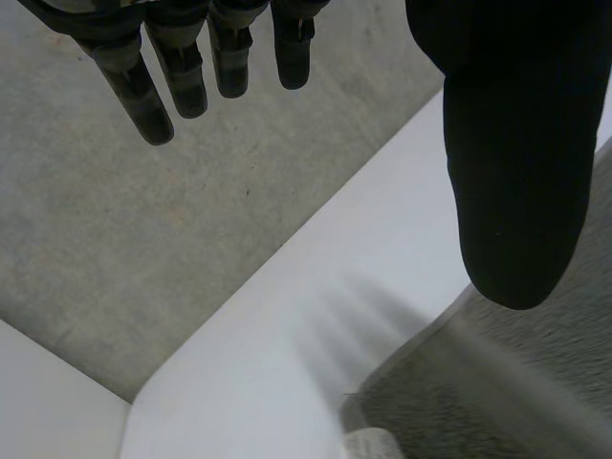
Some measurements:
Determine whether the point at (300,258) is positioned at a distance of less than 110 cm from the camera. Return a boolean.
True
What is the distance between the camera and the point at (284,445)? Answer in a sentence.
The point at (284,445) lies at roughly 29.1 cm from the camera.
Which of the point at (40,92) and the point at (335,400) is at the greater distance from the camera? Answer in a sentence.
In this photo, of the point at (40,92) and the point at (335,400), the more distant one is the point at (40,92).
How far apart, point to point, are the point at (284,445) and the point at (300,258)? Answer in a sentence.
The Euclidean distance from the point at (284,445) to the point at (300,258) measures 26.8 cm.
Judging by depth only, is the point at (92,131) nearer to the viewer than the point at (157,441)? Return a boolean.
False
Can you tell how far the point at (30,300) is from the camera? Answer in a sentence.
Relative to the camera, the point at (30,300) sits at a depth of 51.7 cm.
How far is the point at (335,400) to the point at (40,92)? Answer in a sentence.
The distance separating the point at (335,400) and the point at (40,92) is roughly 50.9 cm.
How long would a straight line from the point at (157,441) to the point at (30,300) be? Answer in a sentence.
A string stretched from the point at (157,441) to the point at (30,300) would measure 27.3 cm.
